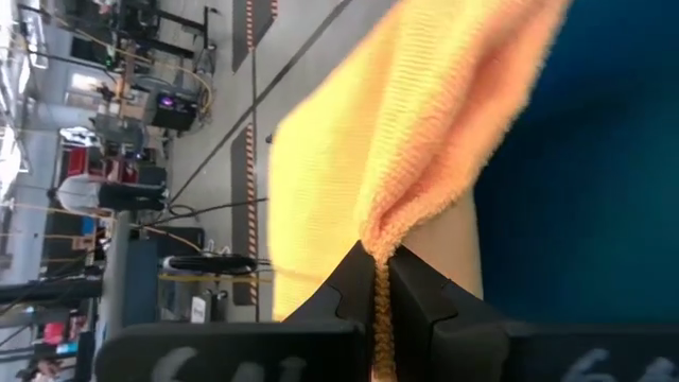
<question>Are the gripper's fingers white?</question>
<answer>No, they're black.</answer>
<question>Which is nearer in depth, the spot at pixel [34, 32] or the orange towel at [413, 138]?</question>
<answer>the orange towel at [413, 138]</answer>
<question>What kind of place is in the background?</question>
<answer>It looks like a cluttered lab or workshop with a grey floor.</answer>
<question>How far does the spot at pixel [308, 42] lie from the point of view of this shot? A rough figure will do. Spell it out.</question>
<answer>seven feet</answer>
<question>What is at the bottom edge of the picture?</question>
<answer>A black gripper's fingers.</answer>
